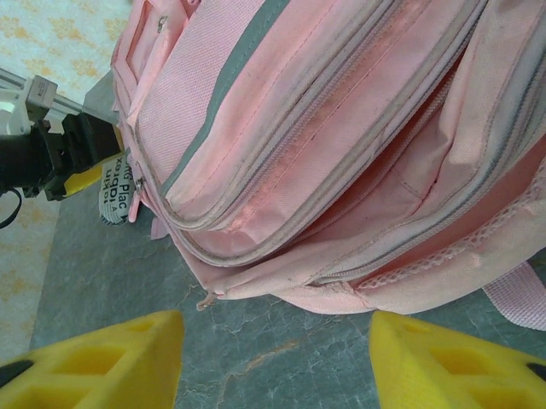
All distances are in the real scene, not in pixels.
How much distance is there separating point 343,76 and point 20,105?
37.3 cm

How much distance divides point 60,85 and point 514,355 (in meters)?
0.885

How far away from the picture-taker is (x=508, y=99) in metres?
0.120

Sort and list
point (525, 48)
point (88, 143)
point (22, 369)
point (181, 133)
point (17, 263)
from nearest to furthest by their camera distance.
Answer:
point (22, 369)
point (525, 48)
point (181, 133)
point (88, 143)
point (17, 263)

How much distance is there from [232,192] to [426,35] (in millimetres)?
121

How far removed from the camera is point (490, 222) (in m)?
0.138

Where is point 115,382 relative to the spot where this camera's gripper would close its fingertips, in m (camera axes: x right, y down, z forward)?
(-0.029, -0.003, -0.035)

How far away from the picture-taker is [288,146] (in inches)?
6.86

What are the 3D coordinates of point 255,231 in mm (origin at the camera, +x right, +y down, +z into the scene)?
(-12, 17, 193)

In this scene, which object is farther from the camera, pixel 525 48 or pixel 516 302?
pixel 516 302

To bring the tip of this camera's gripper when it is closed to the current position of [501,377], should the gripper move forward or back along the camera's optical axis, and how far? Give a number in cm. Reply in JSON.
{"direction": "back", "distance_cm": 3.3}

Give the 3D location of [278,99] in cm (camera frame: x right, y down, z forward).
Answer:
(0.1, -5.2, 16.9)

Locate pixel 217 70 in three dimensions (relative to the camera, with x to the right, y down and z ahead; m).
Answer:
(-0.038, -0.084, 0.213)

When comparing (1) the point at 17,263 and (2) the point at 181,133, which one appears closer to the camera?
(2) the point at 181,133

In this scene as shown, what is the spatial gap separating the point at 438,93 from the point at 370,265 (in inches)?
3.44

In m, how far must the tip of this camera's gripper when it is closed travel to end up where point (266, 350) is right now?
0.174

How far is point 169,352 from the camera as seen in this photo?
8.2cm

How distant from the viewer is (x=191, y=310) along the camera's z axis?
1.039 feet

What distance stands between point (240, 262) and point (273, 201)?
0.043m

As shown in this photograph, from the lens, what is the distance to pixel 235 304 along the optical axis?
11.10 inches

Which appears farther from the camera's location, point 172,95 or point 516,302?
point 172,95

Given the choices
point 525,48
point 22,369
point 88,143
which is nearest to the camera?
point 22,369

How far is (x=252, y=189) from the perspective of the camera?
0.185m

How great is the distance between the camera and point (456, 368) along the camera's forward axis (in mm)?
73

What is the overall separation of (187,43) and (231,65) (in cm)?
7.4

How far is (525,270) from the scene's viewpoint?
0.526 feet

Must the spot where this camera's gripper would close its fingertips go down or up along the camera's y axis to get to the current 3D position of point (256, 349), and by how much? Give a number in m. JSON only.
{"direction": "down", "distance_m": 0.079}
